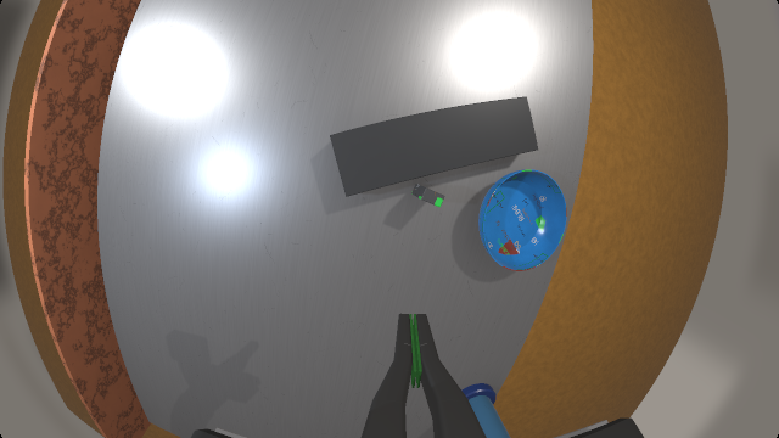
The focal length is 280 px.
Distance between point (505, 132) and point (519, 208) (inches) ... 5
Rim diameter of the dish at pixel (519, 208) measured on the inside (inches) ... 5
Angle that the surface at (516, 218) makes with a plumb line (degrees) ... 90
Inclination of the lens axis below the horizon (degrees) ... 77
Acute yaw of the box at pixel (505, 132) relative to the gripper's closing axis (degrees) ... 16
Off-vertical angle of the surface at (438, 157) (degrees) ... 90
